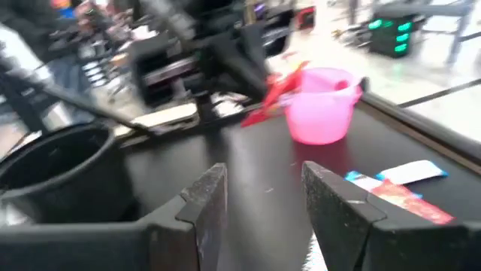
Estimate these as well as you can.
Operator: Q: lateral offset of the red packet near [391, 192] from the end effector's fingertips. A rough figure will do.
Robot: 8 in to the right, roughly.
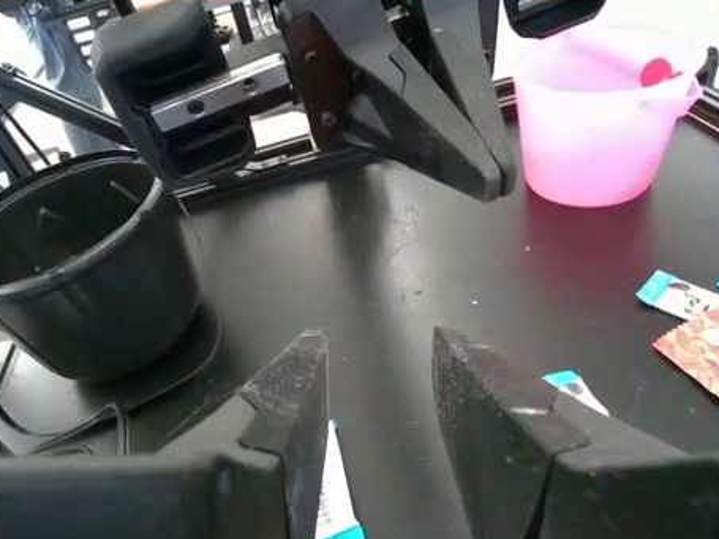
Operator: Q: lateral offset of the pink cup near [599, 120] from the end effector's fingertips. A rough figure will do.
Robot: 8 in to the right, roughly.
